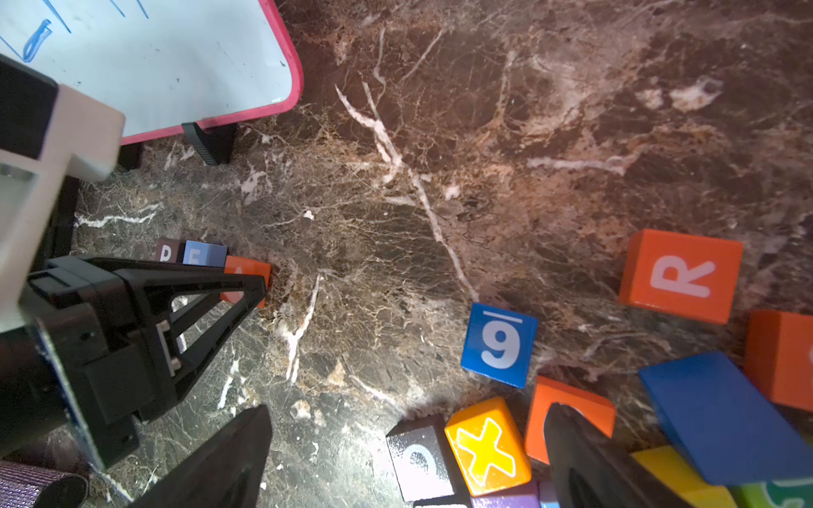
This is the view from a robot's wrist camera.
Suppose the whiteboard at (173, 60) and a cup placed at the exact middle of the image trade positions. Which way does the cup travel, left or right?
=> left
Would the part of the whiteboard at (173, 60) be in the half of this photo touching the neighbouring image if the neighbour went on the left?
=> yes
